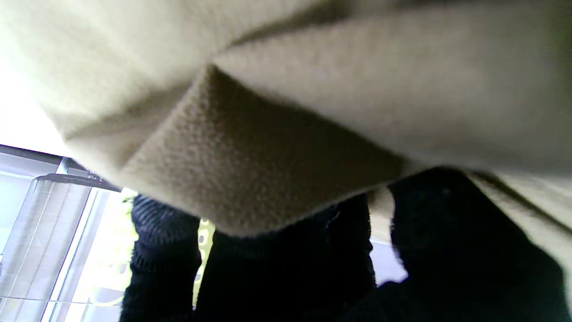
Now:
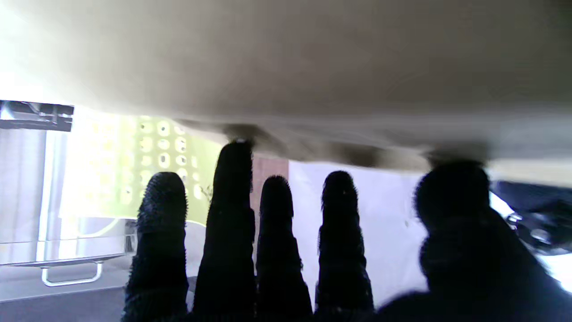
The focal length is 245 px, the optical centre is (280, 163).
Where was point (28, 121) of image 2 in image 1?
[78, 177]
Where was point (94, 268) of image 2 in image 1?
out of view
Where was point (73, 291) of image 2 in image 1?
out of view
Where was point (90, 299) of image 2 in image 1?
out of view
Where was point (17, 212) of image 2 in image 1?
[39, 265]
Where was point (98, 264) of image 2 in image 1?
out of view
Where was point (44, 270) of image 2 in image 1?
out of view
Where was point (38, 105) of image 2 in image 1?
hidden
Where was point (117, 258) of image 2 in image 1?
out of view
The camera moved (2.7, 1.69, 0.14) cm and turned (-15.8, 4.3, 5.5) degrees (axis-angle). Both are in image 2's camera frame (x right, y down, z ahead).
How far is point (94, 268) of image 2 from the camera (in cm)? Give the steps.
Same point in image 1: out of view, so can't triangulate
Depth ≈ 44.0 cm
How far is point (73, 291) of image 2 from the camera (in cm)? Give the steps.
Same point in image 1: out of view, so can't triangulate
Depth ≈ 42.2 cm
